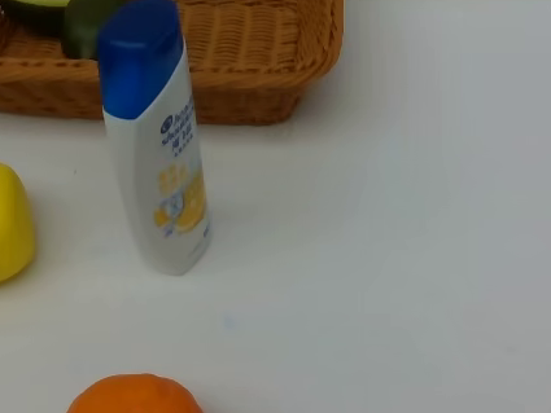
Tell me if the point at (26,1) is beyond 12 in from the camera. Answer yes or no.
Yes
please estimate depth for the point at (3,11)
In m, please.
0.615 m
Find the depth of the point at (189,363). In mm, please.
431 mm
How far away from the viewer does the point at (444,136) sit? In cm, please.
54.2 cm
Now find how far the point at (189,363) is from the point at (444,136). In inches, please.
9.4 in
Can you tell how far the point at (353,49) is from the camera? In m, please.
0.609 m
